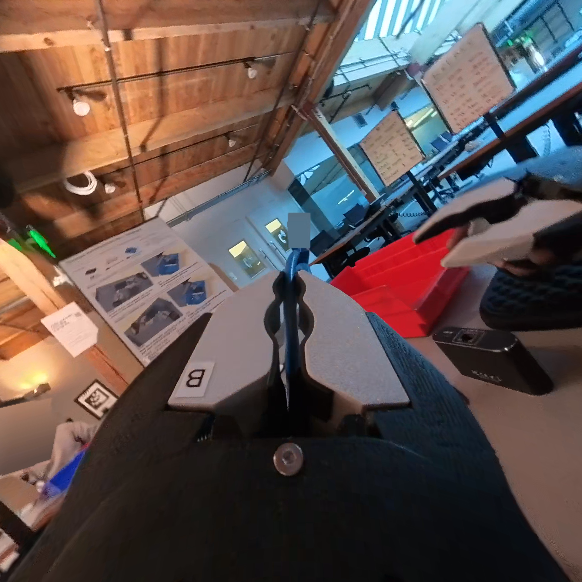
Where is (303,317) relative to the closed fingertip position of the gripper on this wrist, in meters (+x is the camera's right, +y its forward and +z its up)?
(0.006, -0.041, -0.021)

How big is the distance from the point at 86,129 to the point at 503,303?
12.819 ft

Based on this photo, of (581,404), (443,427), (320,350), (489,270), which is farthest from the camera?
(489,270)

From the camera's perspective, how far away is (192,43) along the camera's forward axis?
267.4 centimetres

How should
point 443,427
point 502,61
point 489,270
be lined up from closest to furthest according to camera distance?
point 443,427, point 489,270, point 502,61

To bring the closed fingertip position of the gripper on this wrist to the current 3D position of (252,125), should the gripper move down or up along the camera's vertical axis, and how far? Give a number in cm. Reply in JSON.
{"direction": "up", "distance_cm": 318.0}

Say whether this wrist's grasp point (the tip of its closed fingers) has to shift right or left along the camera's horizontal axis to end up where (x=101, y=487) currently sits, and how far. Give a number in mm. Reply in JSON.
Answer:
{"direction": "left", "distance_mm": 37}

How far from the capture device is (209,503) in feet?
0.143

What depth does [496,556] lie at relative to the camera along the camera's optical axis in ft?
0.125

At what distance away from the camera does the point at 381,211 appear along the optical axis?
2.894 m

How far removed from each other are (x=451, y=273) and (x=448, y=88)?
126.4 cm

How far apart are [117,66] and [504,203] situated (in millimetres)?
3582

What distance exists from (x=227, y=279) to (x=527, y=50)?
636.3cm

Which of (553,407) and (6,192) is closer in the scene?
(553,407)

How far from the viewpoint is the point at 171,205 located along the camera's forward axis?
15.900 ft

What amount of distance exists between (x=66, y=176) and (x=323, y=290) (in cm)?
368.0

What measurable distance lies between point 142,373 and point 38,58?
10.958 ft

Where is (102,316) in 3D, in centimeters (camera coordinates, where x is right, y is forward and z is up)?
(-45.1, 58.6, -6.0)

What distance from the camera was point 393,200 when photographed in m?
3.024

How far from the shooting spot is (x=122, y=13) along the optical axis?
6.446 feet

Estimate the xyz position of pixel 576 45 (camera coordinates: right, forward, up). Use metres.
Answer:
(1.898, 1.620, 1.628)

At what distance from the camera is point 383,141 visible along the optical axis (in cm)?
140.9

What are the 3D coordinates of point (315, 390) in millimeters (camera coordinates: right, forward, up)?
(7, 69, -28)

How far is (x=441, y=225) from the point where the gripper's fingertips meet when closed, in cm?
16.3

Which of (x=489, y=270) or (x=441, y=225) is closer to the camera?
(x=441, y=225)

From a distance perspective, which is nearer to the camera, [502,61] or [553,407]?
[553,407]

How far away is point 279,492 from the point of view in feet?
0.147
